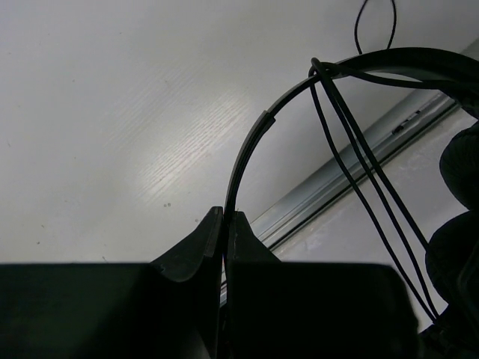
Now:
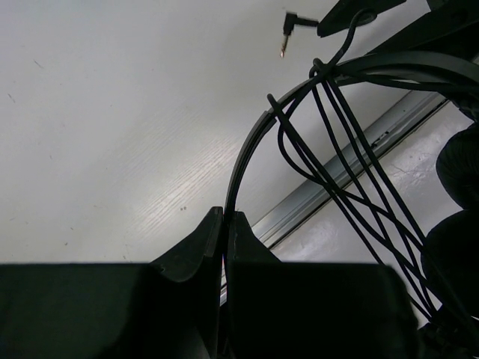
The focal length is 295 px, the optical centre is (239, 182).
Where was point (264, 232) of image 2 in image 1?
[262, 232]
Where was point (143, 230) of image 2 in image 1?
[123, 229]
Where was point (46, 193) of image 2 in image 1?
[9, 186]
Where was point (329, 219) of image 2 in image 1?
[336, 218]
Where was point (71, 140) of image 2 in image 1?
[30, 124]
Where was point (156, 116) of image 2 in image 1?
[129, 94]
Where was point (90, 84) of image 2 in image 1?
[45, 54]
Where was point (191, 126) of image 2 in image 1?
[173, 107]
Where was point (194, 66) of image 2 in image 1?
[172, 28]
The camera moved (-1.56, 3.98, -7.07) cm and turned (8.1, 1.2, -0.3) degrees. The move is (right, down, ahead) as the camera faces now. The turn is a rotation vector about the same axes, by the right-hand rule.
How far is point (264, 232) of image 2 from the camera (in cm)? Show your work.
Same point in image 1: (262, 232)
Lens distortion: small
With the camera's turn undone = (262, 232) rotated by (-8.1, -1.2, 0.3) degrees = (256, 276)
Shift in y = 276 − 232 = 44 px
Pixels from centre = 276 − 182 = 94 px
Depth = (focal length × move down − pixels from centre × move ahead) ÷ shift = (295 × 3.98 − 94 × (-7.07)) ÷ 44 = (1174.1 − (-664.58)) ÷ 44 = 1838.68 ÷ 44 = 41.8 cm
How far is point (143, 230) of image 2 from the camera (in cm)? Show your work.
Same point in image 1: (123, 229)
Lens distortion: small
With the camera's turn undone = (123, 229) rotated by (-8.1, -1.2, 0.3) degrees = (111, 273)
Shift in y = 273 − 230 = 43 px
Pixels from centre = 273 − 182 = 91 px
Depth = (focal length × move down − pixels from centre × move ahead) ÷ shift = (295 × 3.98 − 91 × (-7.07)) ÷ 43 = (1174.1 − (-643.37)) ÷ 43 = 1817.47 ÷ 43 = 42.3 cm
